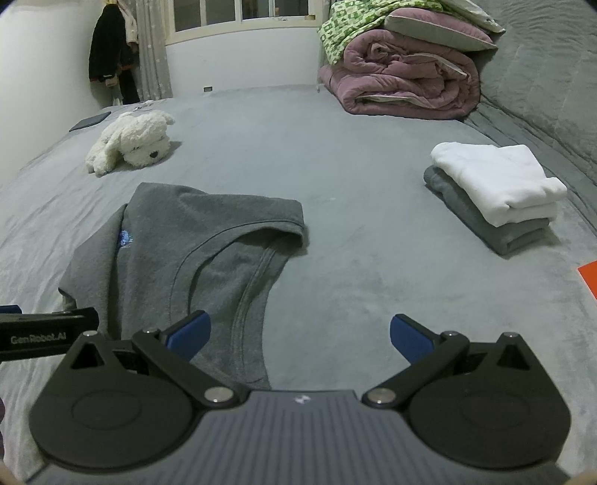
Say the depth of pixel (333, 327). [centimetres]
23.4
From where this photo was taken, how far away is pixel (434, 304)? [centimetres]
24.8
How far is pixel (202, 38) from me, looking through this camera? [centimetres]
181.5
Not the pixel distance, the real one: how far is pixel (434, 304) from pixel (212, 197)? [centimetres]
25.9
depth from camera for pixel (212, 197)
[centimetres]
29.1
